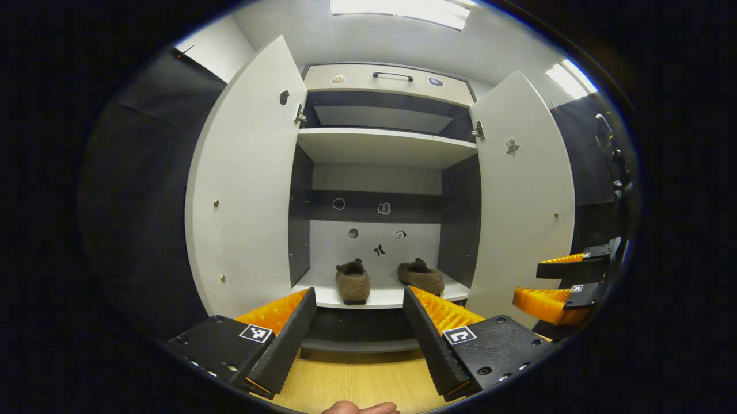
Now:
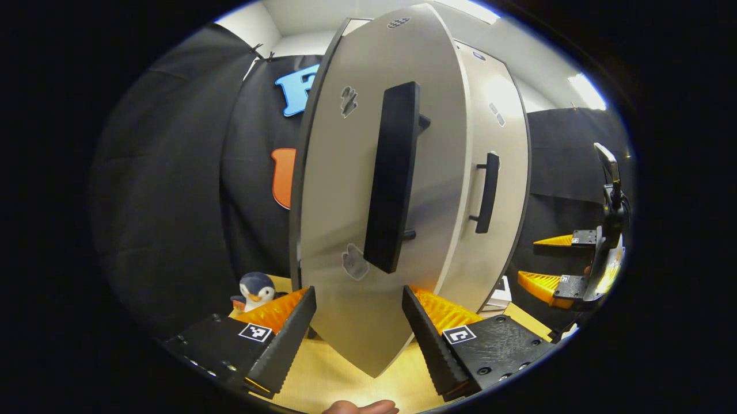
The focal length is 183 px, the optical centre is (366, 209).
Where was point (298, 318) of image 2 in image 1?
on the gripper
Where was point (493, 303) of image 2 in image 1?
hidden
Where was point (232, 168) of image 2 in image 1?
hidden
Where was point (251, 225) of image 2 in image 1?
hidden
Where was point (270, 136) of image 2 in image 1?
hidden
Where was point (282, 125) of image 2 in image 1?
hidden
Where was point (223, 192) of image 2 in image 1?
hidden
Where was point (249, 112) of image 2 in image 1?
hidden
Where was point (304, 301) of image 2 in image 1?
on the gripper
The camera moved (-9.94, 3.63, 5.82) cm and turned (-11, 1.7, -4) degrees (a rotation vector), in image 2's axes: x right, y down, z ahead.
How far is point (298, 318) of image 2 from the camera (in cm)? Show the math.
Match in image 1: it moves with the camera, so can't triangulate
Depth ≈ 9.4 cm
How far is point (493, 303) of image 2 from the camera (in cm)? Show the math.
Match in image 1: hidden, so can't triangulate
Depth ≈ 42.1 cm
